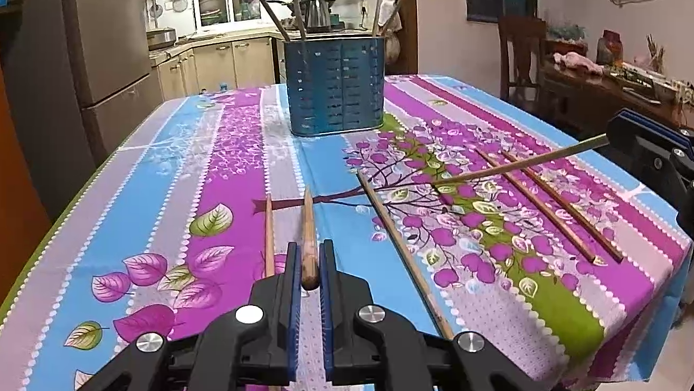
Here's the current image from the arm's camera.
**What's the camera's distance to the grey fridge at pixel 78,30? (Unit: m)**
0.671 m

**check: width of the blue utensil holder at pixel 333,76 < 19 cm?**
yes

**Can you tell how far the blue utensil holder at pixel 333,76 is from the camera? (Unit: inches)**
17.6 in

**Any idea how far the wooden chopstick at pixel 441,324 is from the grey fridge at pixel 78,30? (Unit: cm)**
98.8 cm

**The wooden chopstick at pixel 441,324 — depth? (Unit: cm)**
17.8 cm

